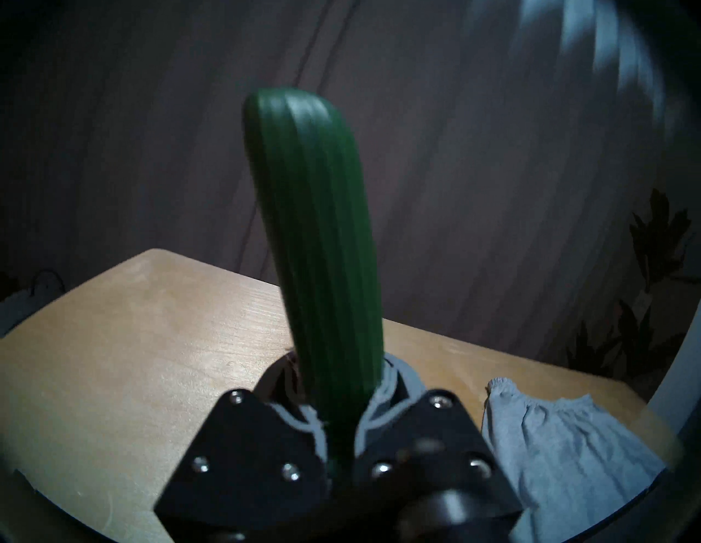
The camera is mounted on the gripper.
[request] Tell me which of the spot at pixel [511, 218] and the spot at pixel [335, 216] sits nearer to the lens. Reply in plain English.
[reply] The spot at pixel [335, 216] sits closer.
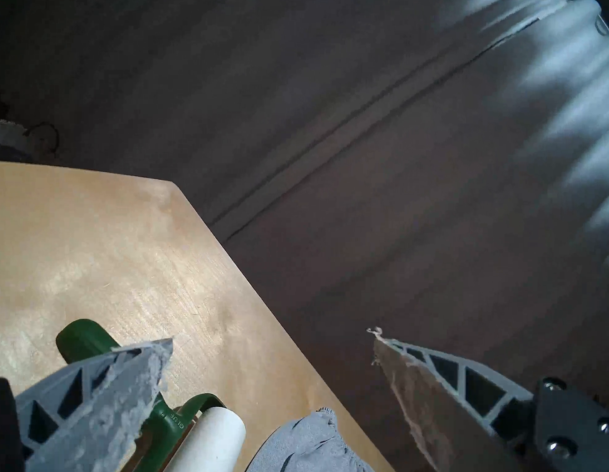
[request] Tell me which of the spot at pixel [29, 254] and the spot at pixel [177, 70] sits nearer to the lens. Reply in plain English.
[reply] The spot at pixel [29, 254] sits closer.
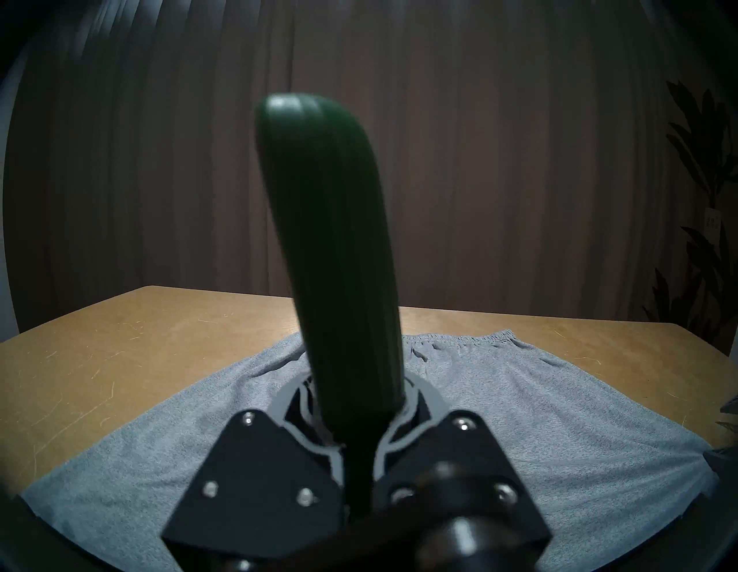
[request] Tell me which of the spot at pixel [466, 34] and the spot at pixel [286, 331] sits nearer to the lens. Reply in plain English.
[reply] The spot at pixel [286, 331] sits closer.
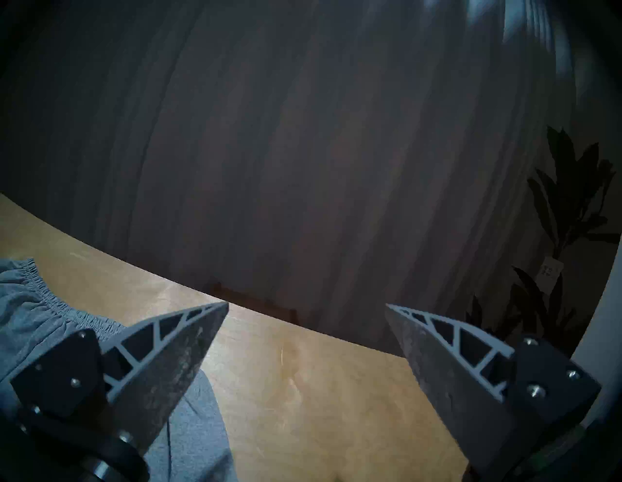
[request] Tell me which of the spot at pixel [107, 90] and the spot at pixel [98, 234] sits nearer to the lens. Reply in plain English.
[reply] The spot at pixel [107, 90] sits closer.
